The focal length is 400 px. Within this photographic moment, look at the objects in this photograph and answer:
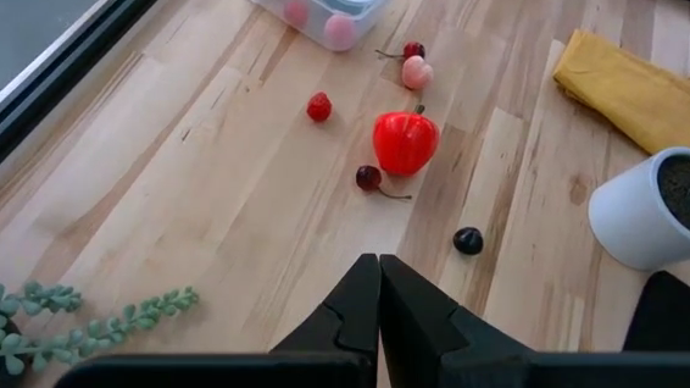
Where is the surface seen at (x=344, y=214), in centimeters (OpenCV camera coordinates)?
(-0.1, 1.8, 34.6)

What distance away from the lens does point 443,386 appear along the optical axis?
5.6 centimetres

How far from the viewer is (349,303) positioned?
7.4 cm

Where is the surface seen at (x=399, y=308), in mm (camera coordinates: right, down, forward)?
(11, 23, 79)

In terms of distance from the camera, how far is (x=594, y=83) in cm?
44.2

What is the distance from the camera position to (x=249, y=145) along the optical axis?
357 mm

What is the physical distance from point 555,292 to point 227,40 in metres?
0.39

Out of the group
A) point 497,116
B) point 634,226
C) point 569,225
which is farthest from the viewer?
point 497,116

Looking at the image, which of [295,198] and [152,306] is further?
[295,198]

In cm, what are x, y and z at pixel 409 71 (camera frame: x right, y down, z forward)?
(6.5, -12.4, 40.2)

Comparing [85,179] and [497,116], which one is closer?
[85,179]

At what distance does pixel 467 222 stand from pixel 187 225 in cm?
24.5

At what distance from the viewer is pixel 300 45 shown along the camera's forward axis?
41.5 cm

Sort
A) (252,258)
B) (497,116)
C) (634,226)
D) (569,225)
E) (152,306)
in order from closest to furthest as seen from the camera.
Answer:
(152,306)
(252,258)
(634,226)
(569,225)
(497,116)

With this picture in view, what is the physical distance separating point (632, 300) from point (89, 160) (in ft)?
1.63

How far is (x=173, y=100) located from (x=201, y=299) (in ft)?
0.60

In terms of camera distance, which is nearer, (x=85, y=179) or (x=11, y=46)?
(x=85, y=179)

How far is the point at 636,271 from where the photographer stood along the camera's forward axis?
0.37m

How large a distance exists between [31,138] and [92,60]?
88 millimetres

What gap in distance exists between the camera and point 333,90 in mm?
399

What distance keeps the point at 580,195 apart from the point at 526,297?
0.13m

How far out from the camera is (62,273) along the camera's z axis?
0.942 ft

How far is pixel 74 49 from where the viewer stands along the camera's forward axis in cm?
35.3
